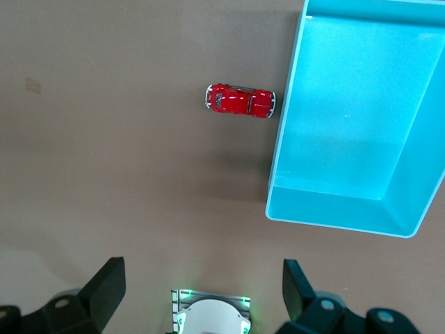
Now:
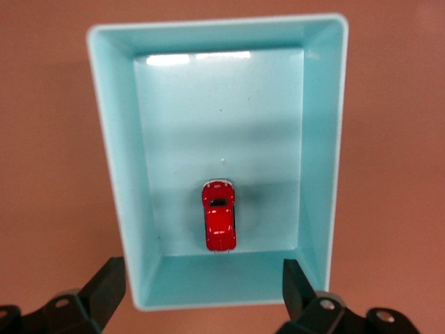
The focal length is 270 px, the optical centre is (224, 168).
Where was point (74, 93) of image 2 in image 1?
[241, 37]
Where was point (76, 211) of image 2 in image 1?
[213, 136]
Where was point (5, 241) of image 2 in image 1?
[151, 150]
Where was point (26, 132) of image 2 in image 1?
[193, 64]
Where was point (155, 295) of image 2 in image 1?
[276, 210]
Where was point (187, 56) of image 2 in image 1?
[346, 21]
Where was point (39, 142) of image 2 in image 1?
[201, 74]
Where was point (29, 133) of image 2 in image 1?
[195, 65]
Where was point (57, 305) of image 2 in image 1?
on the gripper
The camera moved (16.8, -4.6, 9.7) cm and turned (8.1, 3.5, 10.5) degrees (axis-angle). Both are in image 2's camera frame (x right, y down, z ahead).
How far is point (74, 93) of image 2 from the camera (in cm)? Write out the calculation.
Match in image 1: (241, 37)
Lens distortion: small
Without the rotation = (241, 37) rotated by (-8.1, -3.5, -10.5) degrees = (205, 82)
Disparity in x = 205 - 74 = 131 px
Pixels from centre = 205 - 224 = -19 px
Depth = (focal length · move right - pixels from centre · move ahead) / disparity = (270 · 16.8 - (-19) · 9.7) / 131 = (4536 - (-184.3)) / 131 = 4720.3 / 131 = 36.0 cm
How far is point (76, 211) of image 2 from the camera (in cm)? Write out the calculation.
Match in image 1: (213, 136)
Lens distortion: small
Without the rotation = (213, 136) rotated by (-8.1, -3.5, -10.5) degrees = (194, 178)
Disparity in x = 194 - 76 = 118 px
Pixels from centre = 194 - 224 = -30 px
Depth = (focal length · move right - pixels from centre · move ahead) / disparity = (270 · 16.8 - (-30) · 9.7) / 118 = (4536 - (-291)) / 118 = 4827 / 118 = 40.9 cm
